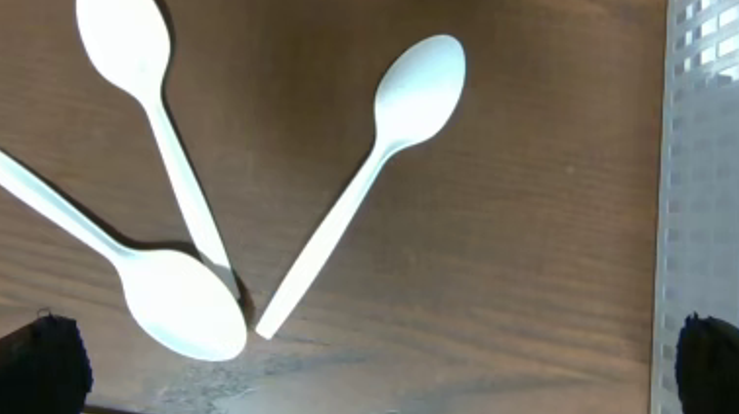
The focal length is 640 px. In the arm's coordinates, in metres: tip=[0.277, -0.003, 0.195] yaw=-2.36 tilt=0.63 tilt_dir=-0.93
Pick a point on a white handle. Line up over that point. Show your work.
White handle: pixel (311, 260)
Spot straight below the gripper: (325, 273)
Gap right in the picture: about -0.006 m
Gap up in the picture: about 0.006 m
Picture right, in the arm's axes = (cos(yaw), sin(yaw)) = (cos(-2.36), sin(-2.36)) = (-0.710, -0.704)
Picture up, in the arm's axes = (-sin(yaw), cos(yaw)) = (0.704, -0.710)
Move = gap right * picture right + gap up * picture up = -0.006 * (-0.710, -0.704) + 0.006 * (0.704, -0.710) = (0.008, 0.000) m
New position = tip + move = (0.277, -0.003) + (0.008, 0.000) = (0.285, -0.003) m
Length of the move = sqrt(0.008^2 + 0.000^2) = 0.008 m
Lined up to begin with (within 0.02 m)? 0.008 < 0.02, so yes
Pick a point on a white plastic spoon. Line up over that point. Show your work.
White plastic spoon: pixel (423, 81)
Spot straight below the gripper: (325, 273)
Gap right in the picture: about 0.046 m
Gap up in the picture: about 0.093 m
Picture right, in the arm's axes = (cos(yaw), sin(yaw)) = (cos(-2.36), sin(-2.36)) = (-0.710, -0.704)
Picture up, in the arm's axes = (-sin(yaw), cos(yaw)) = (0.704, -0.710)
Move = gap right * picture right + gap up * picture up = 0.046 * (-0.710, -0.704) + 0.093 * (0.704, -0.710) = (0.033, -0.098) m
New position = tip + move = (0.277, -0.003) + (0.033, -0.098) = (0.310, -0.101) m
Length of the move = sqrt(0.033^2 + (-0.098)^2) = 0.103 m
Lined up to begin with (within 0.02 m)? 0.103 >= 0.02, so no
